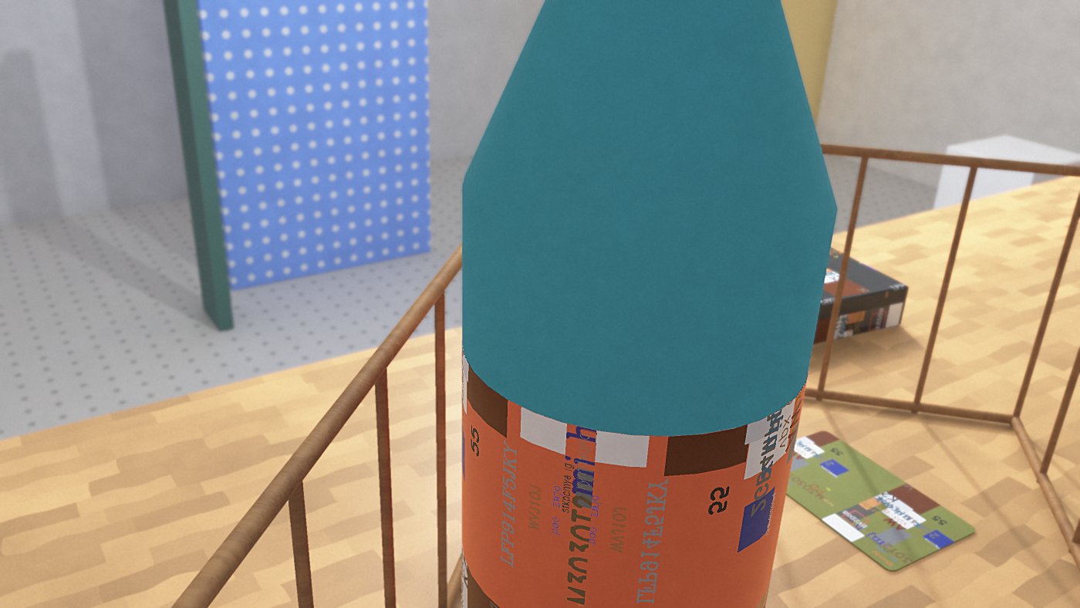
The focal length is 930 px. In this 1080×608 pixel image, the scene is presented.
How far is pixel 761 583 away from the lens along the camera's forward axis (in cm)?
20.7

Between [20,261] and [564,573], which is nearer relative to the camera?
[564,573]

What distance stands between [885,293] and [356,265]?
2.29 m

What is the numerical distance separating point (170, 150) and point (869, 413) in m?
3.04

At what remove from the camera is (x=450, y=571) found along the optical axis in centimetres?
35.5

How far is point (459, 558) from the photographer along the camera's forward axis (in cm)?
35.5

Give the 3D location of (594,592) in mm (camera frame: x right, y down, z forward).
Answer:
(11, 59, 190)

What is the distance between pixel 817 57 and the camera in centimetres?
387.2

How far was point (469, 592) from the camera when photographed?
0.721 feet

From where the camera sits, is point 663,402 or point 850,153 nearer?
point 663,402

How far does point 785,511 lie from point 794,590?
0.161ft

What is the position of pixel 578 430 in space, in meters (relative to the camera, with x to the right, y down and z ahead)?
(0.007, 0.024, 0.175)

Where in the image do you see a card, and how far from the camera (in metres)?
(869, 504), 0.401 metres

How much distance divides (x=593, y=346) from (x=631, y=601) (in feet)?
0.19

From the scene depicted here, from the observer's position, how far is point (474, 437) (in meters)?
0.20

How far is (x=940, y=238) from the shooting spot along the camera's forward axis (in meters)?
0.70

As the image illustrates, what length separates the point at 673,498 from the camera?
0.18 meters

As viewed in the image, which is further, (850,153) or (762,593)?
(850,153)
